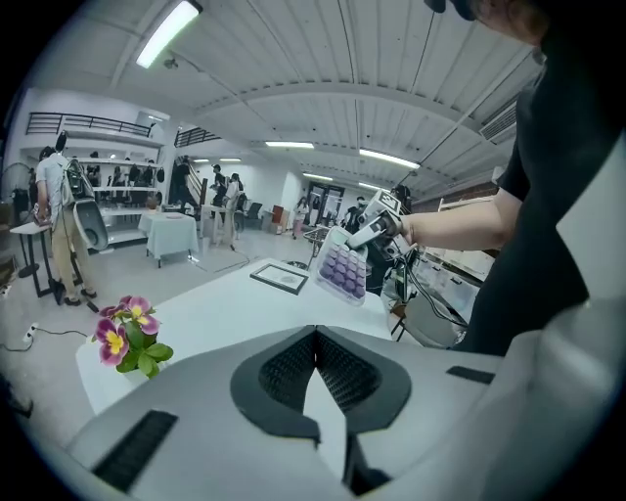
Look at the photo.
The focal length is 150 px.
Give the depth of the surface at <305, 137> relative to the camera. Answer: 317.6 cm
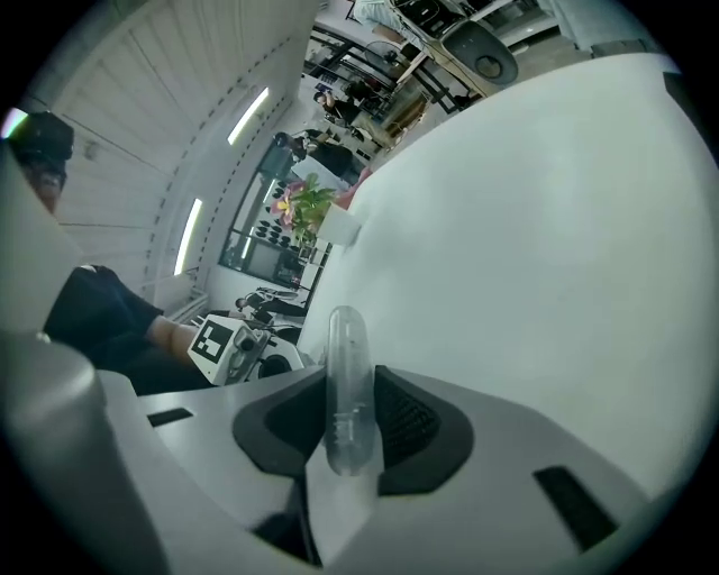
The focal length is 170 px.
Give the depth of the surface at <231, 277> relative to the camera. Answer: 376.5 cm
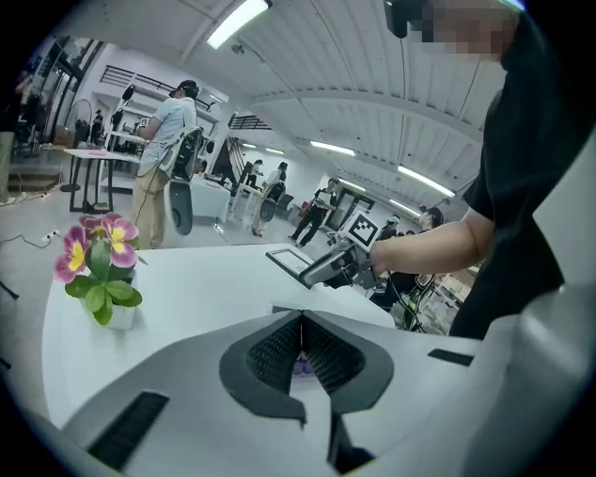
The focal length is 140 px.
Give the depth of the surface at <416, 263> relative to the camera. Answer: 26.4 cm
